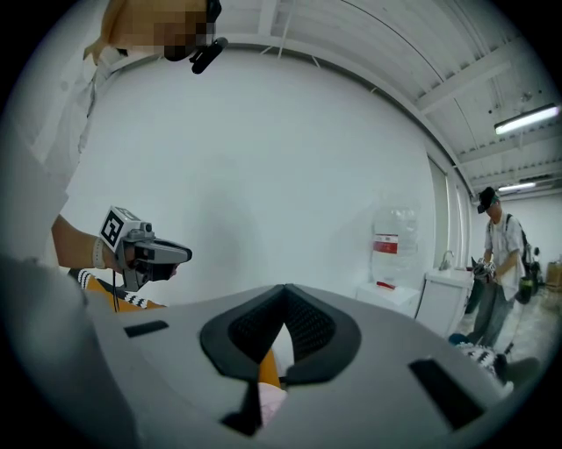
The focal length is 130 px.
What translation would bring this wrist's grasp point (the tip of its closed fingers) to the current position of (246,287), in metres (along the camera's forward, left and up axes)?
(0.499, 0.184, -0.272)

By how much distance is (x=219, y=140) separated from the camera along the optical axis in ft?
2.016

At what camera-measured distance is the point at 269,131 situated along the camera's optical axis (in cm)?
67.4

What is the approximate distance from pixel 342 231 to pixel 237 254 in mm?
586

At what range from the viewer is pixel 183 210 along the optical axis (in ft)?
1.846

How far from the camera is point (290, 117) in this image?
2.320 feet

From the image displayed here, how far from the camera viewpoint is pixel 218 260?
587 mm

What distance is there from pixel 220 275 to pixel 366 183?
102.8cm

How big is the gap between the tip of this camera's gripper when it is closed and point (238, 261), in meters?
0.563

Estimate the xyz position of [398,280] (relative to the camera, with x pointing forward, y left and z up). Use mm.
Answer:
(551, -612, -316)

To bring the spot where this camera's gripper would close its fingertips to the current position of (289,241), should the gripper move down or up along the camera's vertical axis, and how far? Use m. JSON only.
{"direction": "down", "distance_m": 0.047}

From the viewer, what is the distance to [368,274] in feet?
2.479

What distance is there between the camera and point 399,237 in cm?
55.4

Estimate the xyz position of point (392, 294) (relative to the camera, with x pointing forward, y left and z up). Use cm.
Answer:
(54.2, -57.6, -38.9)

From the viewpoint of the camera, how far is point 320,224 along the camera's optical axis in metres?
0.702

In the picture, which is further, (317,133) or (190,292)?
(317,133)

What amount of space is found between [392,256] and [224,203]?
904 mm

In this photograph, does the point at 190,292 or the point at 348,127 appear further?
the point at 348,127

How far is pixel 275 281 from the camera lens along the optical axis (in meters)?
0.637

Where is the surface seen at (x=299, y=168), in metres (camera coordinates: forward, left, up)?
(0.697, -0.083, 0.293)

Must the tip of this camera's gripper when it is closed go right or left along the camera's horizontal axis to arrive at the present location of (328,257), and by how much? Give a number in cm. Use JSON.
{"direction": "right", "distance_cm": 25.2}

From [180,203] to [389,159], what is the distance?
1.494m

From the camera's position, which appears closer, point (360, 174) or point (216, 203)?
point (216, 203)

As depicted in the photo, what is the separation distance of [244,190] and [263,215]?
0.156 meters

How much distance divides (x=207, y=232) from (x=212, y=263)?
0.494ft
